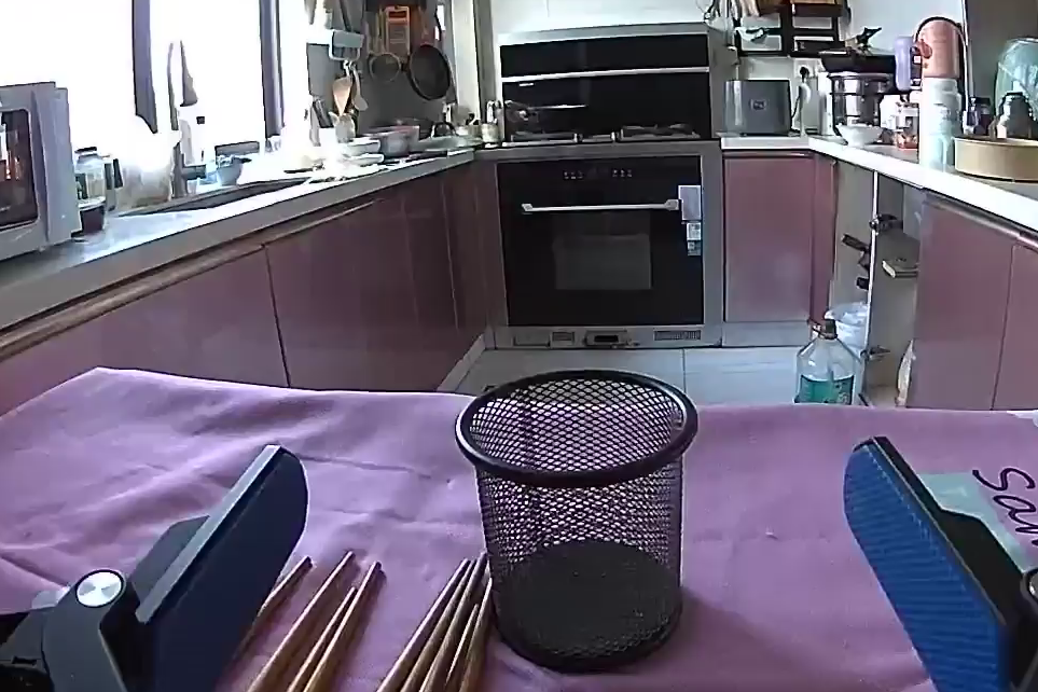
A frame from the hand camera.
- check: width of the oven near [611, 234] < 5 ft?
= Yes.
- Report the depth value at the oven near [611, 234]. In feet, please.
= 8.0
